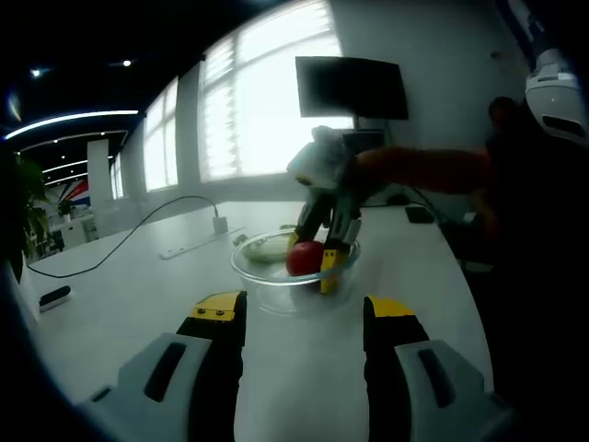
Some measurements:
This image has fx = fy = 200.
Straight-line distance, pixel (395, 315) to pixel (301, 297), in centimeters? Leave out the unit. 17.7
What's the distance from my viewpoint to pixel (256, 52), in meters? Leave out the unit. 1.526
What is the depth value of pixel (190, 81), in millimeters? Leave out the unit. 2100
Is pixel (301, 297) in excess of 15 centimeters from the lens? Yes
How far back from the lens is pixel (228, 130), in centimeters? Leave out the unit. 184.8
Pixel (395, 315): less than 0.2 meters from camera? Yes
